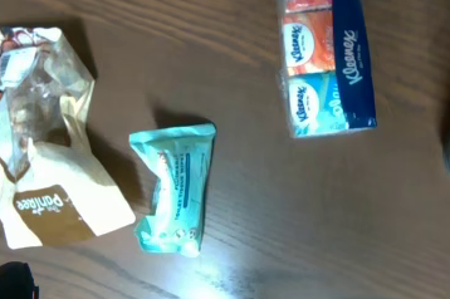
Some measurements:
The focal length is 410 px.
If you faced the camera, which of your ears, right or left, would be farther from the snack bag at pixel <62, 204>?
Left
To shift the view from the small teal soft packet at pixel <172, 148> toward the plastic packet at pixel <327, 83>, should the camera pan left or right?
Right
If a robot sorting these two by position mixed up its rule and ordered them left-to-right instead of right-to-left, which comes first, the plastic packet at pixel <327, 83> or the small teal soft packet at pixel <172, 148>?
The small teal soft packet
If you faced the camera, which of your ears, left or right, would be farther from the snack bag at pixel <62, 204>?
Left
